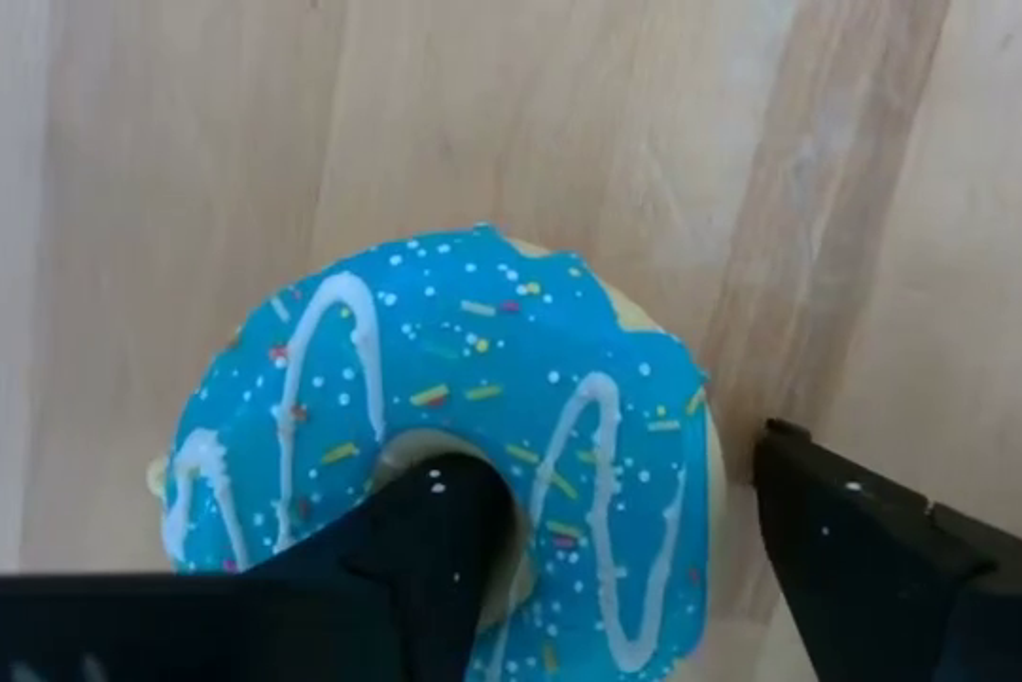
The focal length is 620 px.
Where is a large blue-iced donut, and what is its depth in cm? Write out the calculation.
Pixel: (449, 417)
Edges: (221, 351), (709, 544)
Span in the image = sqrt((709 - 221)^2 + (544 - 351)^2) = 525 px
True span ≈ 7.0 cm
Distance = focal length * true span / span in the image = 620 * 7.0 / 525 = 8.3 cm
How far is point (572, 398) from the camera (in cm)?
7.6
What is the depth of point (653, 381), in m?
0.08
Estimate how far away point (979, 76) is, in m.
0.09
